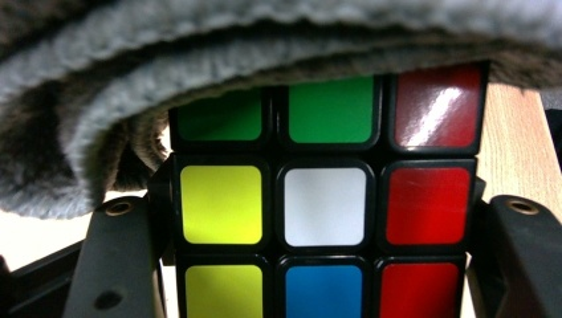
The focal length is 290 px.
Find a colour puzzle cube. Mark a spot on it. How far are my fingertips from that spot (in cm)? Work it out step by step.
Where the fingertips would meet: at (305, 178), depth: about 11.4 cm
Colour puzzle cube: at (325, 168), depth: about 6.7 cm
Forward = object depth - fingertip depth = 6.7 - 11.4 = -4.7 cm
Right of the fingertips: about 0.1 cm
Down from the fingertips: about -0.5 cm
Total distance = sqrt(forward^2 + right^2 + down^2) = sqrt((-4.7)^2 + 0.1^2 + (-0.5)^2) = 4.7 cm
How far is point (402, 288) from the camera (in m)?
0.070
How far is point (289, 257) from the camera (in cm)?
7.0
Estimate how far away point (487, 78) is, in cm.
6.4
